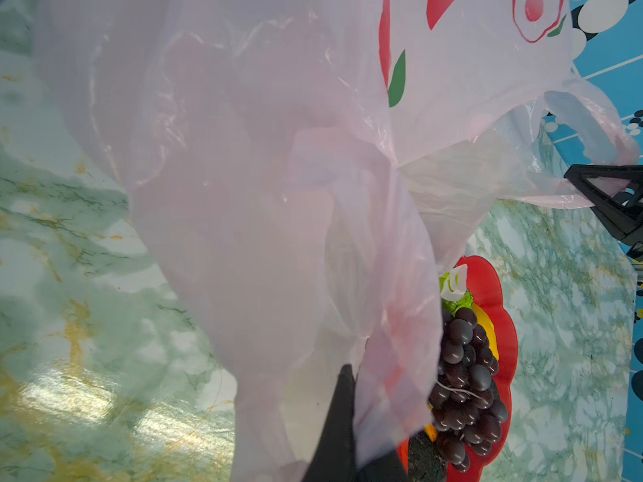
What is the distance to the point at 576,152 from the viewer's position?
0.510 meters

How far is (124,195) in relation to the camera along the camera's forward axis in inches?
8.39

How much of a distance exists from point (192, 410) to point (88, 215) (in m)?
0.153

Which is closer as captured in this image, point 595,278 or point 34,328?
point 34,328

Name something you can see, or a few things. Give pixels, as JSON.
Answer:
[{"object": "bag", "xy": [264, 188]}]

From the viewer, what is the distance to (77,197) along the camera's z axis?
0.670ft

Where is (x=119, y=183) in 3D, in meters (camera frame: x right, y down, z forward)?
(-0.144, -0.040, 0.212)

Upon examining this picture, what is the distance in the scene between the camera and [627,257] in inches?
24.17

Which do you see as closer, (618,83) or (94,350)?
(94,350)

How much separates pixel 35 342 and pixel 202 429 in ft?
0.396

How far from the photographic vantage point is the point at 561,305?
46.1 cm

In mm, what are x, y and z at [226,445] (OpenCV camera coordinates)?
(-73, 152, 236)

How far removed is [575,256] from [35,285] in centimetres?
75.7

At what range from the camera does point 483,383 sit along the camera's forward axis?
20.9cm

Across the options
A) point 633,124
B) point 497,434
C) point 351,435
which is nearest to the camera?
point 351,435

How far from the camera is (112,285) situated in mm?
211

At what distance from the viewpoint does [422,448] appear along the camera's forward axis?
23.6 centimetres

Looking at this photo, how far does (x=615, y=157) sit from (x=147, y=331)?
454mm
